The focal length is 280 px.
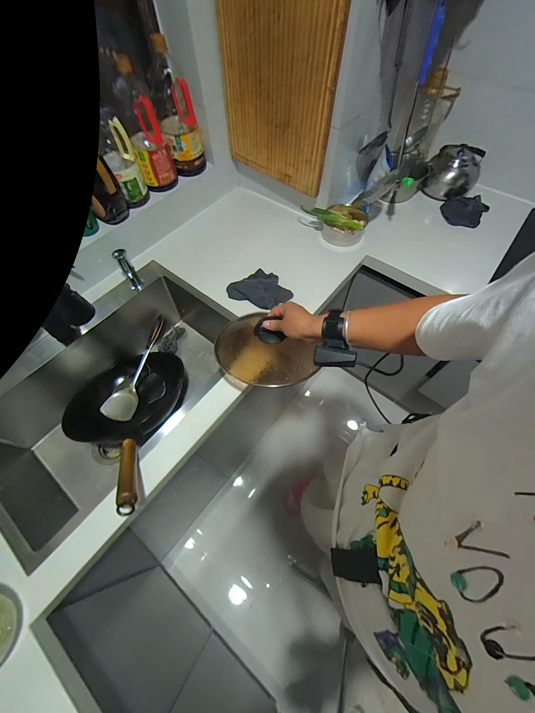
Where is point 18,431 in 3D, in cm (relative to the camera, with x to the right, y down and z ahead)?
(-66.0, 20.0, 75.0)

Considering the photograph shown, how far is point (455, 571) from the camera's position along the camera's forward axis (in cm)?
16.7

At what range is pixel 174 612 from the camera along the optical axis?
0.915 m

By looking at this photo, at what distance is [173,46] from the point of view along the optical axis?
0.680 m

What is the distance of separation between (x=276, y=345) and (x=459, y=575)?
469mm

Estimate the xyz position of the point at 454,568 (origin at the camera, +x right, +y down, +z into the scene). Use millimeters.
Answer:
(111, 126, 168)

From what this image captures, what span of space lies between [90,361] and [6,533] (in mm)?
416

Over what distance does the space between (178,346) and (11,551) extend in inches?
24.14

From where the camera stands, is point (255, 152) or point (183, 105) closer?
point (183, 105)

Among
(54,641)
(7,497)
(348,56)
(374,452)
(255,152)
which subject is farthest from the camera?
(255,152)

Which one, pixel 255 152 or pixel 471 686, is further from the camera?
pixel 255 152

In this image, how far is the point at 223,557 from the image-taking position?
1198mm

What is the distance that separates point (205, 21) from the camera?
651 mm

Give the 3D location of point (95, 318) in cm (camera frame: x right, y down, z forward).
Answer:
(-51.2, -11.3, 84.5)

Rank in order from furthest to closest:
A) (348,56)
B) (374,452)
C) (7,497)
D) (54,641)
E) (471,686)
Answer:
(348,56)
(7,497)
(54,641)
(374,452)
(471,686)

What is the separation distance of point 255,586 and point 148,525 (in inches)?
19.62

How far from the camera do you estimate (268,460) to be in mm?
1417

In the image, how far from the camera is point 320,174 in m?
0.808

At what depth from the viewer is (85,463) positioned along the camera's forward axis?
0.804 metres

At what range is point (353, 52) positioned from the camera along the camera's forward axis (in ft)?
2.104

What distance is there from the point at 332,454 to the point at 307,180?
117.9 cm

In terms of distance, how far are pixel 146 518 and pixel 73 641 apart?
0.644 m

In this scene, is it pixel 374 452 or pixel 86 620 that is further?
pixel 86 620
